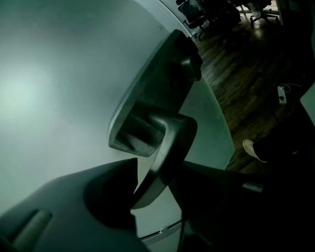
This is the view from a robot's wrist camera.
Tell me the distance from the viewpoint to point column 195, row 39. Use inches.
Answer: Approx. 68.7 inches.
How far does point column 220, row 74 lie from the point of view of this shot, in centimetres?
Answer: Approx. 102.5 centimetres.
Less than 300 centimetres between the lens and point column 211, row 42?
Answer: Yes.
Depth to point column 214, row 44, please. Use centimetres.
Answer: Approx. 122.3 centimetres.
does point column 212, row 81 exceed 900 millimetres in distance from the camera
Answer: Yes.
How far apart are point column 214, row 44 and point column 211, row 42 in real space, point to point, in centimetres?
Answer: Approx. 17.9 centimetres.
